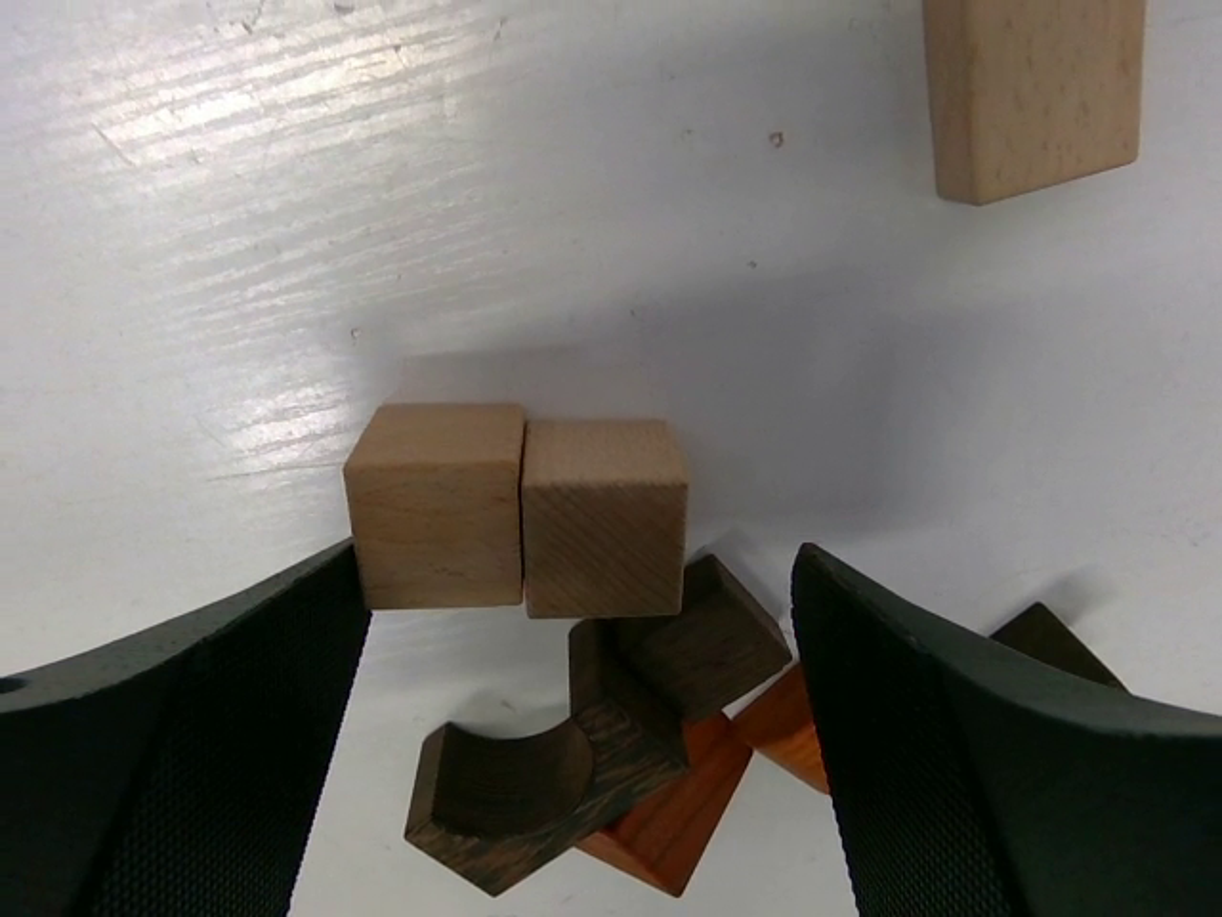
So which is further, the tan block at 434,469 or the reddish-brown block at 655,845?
reddish-brown block
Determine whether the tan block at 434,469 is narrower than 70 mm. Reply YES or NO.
YES.
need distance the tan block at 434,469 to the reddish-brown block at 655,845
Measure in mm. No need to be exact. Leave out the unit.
109
